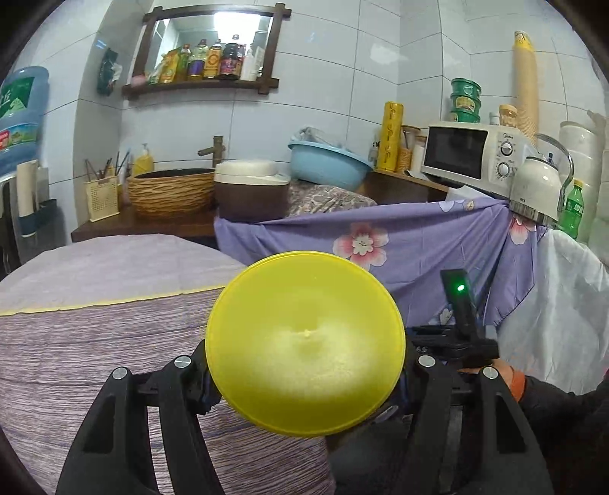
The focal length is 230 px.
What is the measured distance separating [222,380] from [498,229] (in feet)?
2.261

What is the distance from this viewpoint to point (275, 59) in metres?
0.835

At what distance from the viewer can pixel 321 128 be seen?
106.0 cm

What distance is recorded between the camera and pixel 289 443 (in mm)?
162

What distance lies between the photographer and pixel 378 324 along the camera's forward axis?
0.273 feet

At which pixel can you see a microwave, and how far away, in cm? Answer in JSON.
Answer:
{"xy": [468, 152], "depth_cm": 62.8}

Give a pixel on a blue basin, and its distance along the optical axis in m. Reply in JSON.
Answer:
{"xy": [327, 168], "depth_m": 0.782}

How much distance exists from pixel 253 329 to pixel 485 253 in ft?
2.176

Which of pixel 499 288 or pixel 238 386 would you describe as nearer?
pixel 238 386

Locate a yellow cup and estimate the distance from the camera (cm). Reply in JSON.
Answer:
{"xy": [305, 354], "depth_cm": 7.8}

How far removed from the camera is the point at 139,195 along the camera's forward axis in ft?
1.951

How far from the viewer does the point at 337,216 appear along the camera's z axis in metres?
0.631

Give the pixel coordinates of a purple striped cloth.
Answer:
(95,343)

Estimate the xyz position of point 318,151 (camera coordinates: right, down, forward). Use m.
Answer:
(0.043, -0.365, 0.762)

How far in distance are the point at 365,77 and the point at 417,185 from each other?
2.291 ft

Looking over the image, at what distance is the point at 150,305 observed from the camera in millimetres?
300

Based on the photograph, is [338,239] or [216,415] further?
[338,239]

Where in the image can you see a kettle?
[537, 190]

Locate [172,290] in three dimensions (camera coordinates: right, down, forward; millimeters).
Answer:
(-225, 59, 346)

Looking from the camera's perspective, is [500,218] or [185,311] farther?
[500,218]

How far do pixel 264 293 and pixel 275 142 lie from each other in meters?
1.108

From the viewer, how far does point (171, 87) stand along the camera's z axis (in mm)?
713

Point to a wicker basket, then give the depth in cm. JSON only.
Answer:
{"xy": [171, 190], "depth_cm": 61.4}
